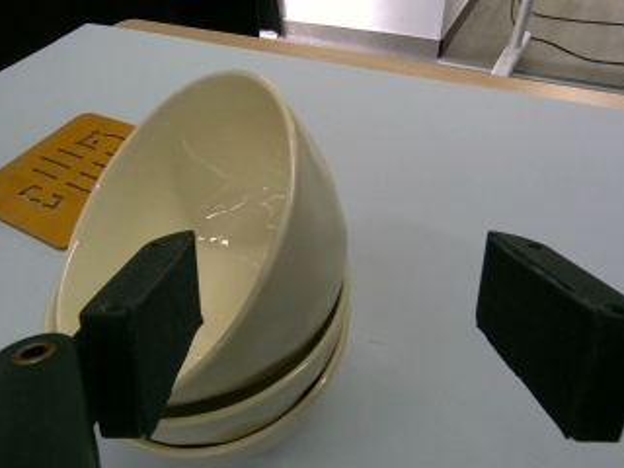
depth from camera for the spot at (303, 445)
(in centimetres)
21.0 cm
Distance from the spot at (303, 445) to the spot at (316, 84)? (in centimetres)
34.6 cm
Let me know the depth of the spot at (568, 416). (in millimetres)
73 mm
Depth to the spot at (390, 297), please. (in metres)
0.263 m
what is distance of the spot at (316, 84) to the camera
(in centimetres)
43.8 cm
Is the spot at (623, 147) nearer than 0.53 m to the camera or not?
yes
